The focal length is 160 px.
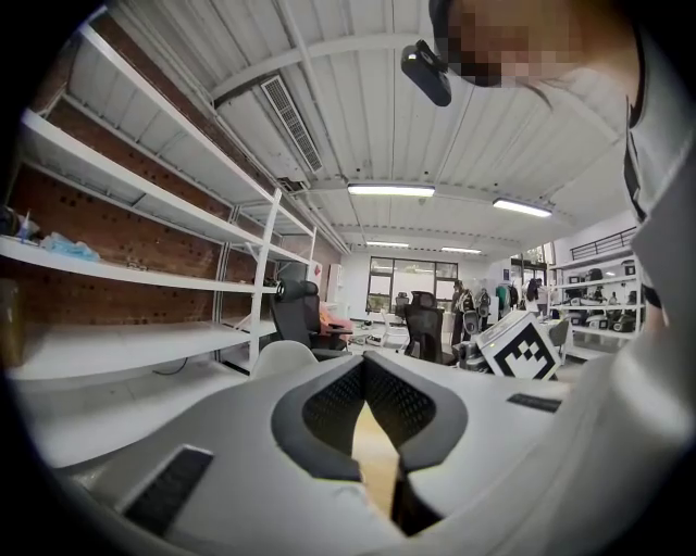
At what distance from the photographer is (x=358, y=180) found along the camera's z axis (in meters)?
2.39

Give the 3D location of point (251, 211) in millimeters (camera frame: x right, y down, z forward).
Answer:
(-1184, -678, 1554)

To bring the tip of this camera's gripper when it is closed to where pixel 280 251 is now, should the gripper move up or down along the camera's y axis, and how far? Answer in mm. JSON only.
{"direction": "up", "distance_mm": 268}

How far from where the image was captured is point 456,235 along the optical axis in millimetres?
3812

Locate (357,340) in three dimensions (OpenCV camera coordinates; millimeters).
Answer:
(-33, 1352, 3082)

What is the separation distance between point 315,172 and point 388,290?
138.26 inches

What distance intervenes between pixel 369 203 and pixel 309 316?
236.9cm

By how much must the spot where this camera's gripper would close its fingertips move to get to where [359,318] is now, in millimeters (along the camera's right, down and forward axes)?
(7, 1295, 4505)

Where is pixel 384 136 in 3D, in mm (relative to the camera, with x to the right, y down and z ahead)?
(289, -1558, 1536)

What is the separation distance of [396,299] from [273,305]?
383.2 cm

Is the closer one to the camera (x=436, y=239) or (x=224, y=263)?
(x=224, y=263)

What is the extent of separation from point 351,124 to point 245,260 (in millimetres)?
1972

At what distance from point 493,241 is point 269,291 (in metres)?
5.01

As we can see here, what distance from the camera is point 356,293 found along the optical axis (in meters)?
4.73

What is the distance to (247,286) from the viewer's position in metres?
1.15

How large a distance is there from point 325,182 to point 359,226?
185.2 centimetres

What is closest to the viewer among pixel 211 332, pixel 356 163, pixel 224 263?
pixel 211 332

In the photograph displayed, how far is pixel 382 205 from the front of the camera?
10.125 feet

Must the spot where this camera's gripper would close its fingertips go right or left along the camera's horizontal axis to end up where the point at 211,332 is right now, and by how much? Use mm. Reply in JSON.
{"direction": "left", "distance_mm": 1152}

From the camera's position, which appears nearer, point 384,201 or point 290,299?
point 290,299

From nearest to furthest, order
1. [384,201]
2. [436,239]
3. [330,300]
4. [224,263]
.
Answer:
[224,263] < [384,201] < [436,239] < [330,300]

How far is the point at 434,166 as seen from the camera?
1871mm

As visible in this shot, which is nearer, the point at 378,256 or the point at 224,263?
the point at 224,263

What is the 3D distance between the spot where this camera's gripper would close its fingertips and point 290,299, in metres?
1.12

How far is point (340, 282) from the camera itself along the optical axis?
184.11 inches

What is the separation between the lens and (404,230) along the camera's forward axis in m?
4.03

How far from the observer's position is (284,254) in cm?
164.7
